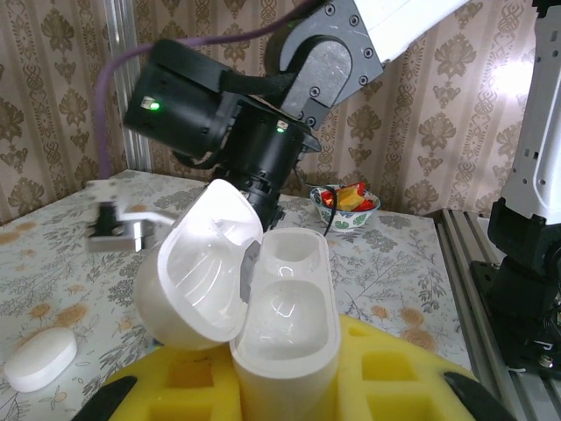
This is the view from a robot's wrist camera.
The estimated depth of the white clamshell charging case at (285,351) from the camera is six centimetres.
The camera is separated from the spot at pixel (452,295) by forty-six centimetres.
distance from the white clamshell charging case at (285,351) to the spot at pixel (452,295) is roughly forty-six centimetres
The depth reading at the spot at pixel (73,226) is fifty-seven centimetres.
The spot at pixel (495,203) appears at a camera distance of forty centimetres.
